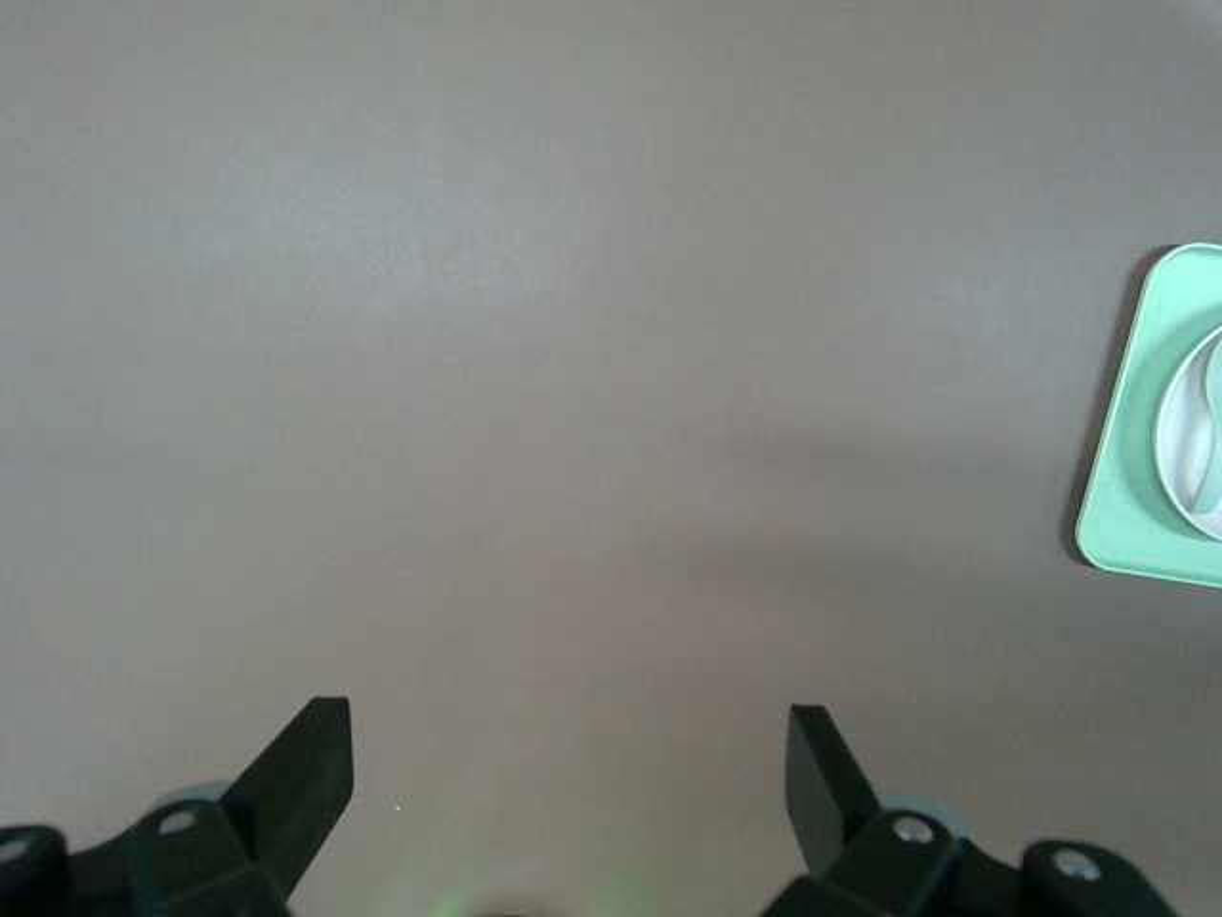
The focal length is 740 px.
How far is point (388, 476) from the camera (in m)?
0.62
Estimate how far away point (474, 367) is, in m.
0.60
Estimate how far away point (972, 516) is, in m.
0.62
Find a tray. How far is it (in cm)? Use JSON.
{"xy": [1135, 533], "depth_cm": 60.9}
